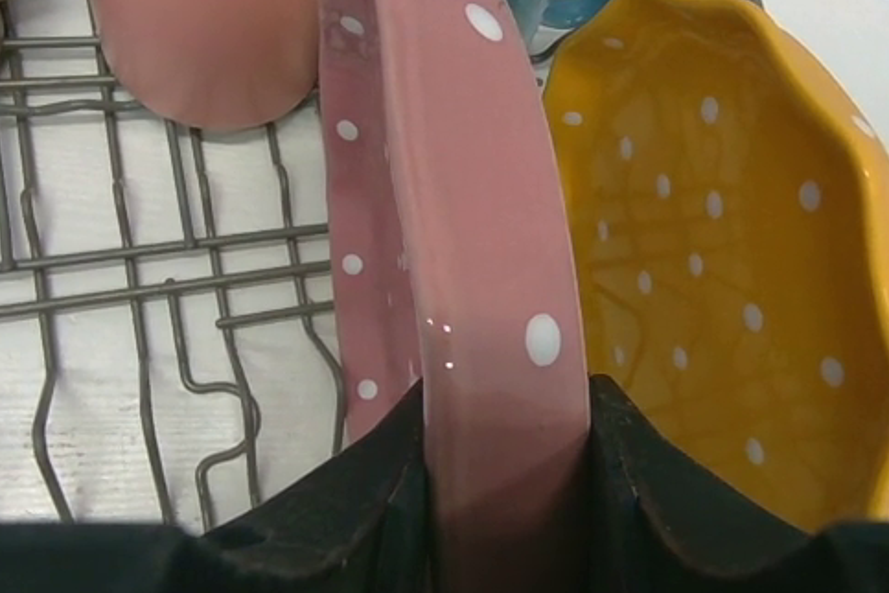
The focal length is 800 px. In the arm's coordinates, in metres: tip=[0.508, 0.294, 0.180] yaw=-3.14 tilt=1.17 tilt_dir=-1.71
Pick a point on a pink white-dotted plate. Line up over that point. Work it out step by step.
Pink white-dotted plate: pixel (457, 293)
Where the gripper would land: (371, 451)
Error right in the image: about -0.023 m, after correcting for the viewing angle (in raw pixels, the point is right of the landing spot)
Error up in the image: about 0.004 m
Image right, in the arm's axes = (cos(yaw), sin(yaw)) = (cos(-3.14), sin(-3.14)) = (-1.000, -0.002)
Image up, in the arm's axes = (-sin(yaw), cos(yaw)) = (0.002, -1.000)
Move = error right * image right + error up * image up = -0.023 * (-1.000, -0.002) + 0.004 * (0.002, -1.000) = (0.023, -0.004) m
New position = tip + move = (0.508, 0.294) + (0.023, -0.004) = (0.531, 0.290) m
Distance to move = sqrt(0.023^2 + (-0.004)^2) = 0.023 m
Already lined up (within 0.02 m)? 0.023 >= 0.02, so no
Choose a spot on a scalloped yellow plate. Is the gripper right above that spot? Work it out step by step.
Scalloped yellow plate: pixel (755, 290)
Where the gripper would land: (371, 451)
Error right in the image: about 0.082 m
Error up in the image: about 0.037 m
Image right, in the arm's axes = (cos(yaw), sin(yaw)) = (cos(-3.14), sin(-3.14)) = (-1.000, -0.002)
Image up, in the arm's axes = (-sin(yaw), cos(yaw)) = (0.002, -1.000)
Move = error right * image right + error up * image up = 0.082 * (-1.000, -0.002) + 0.037 * (0.002, -1.000) = (-0.082, -0.037) m
New position = tip + move = (0.508, 0.294) + (-0.082, -0.037) = (0.426, 0.257) m
Distance to move = sqrt((-0.082)^2 + (-0.037)^2) = 0.090 m
Lined up (within 0.02 m)? 0.090 >= 0.02, so no
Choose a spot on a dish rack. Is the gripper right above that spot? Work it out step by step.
Dish rack: pixel (45, 330)
Where the gripper would land: (371, 451)
Error right in the image: about -0.115 m
Error up in the image: about 0.037 m
Image right, in the arm's axes = (cos(yaw), sin(yaw)) = (cos(-3.14), sin(-3.14)) = (-1.000, -0.002)
Image up, in the arm's axes = (-sin(yaw), cos(yaw)) = (0.002, -1.000)
Move = error right * image right + error up * image up = -0.115 * (-1.000, -0.002) + 0.037 * (0.002, -1.000) = (0.115, -0.037) m
New position = tip + move = (0.508, 0.294) + (0.115, -0.037) = (0.623, 0.257) m
Distance to move = sqrt(0.115^2 + (-0.037)^2) = 0.121 m
Lined up (within 0.02 m)? 0.121 >= 0.02, so no
